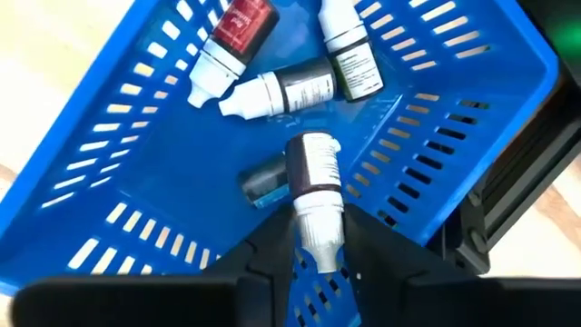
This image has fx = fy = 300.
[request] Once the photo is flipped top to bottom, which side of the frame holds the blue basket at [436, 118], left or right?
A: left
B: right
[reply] B
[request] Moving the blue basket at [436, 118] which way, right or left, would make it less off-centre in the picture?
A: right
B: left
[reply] B
